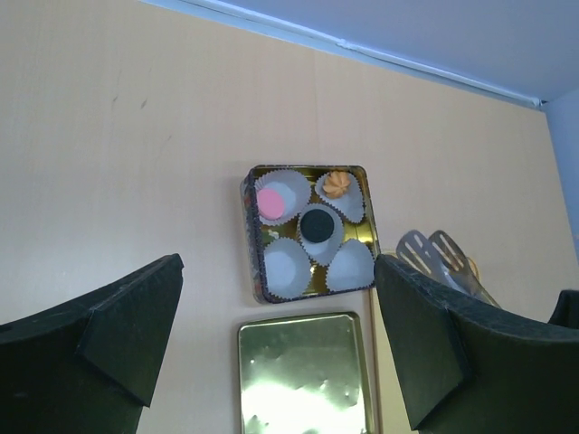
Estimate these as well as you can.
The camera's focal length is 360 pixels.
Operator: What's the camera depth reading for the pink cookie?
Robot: Approximately 467 millimeters
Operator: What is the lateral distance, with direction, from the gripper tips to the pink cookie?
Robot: 22 millimeters left
